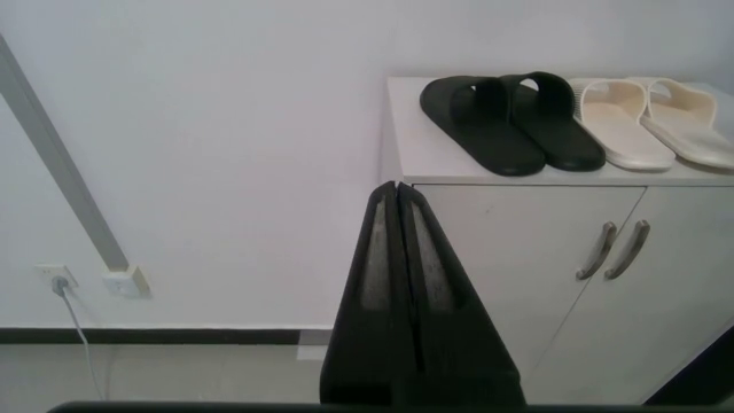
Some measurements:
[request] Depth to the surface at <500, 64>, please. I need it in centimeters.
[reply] About 47.2 centimeters.
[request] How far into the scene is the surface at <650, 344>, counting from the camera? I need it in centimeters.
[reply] I'd estimate 48.3 centimeters.
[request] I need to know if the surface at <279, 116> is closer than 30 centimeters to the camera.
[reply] nope
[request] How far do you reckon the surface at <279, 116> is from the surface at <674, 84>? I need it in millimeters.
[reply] The distance is about 450 millimeters.
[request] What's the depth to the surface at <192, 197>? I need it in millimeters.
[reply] Looks like 573 millimeters.
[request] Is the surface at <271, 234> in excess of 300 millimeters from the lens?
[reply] yep
